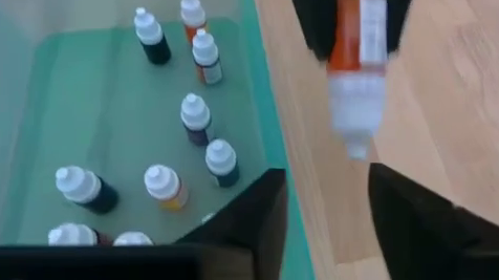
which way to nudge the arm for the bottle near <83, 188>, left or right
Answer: left
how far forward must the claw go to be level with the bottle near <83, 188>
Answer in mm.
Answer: 61 millimetres
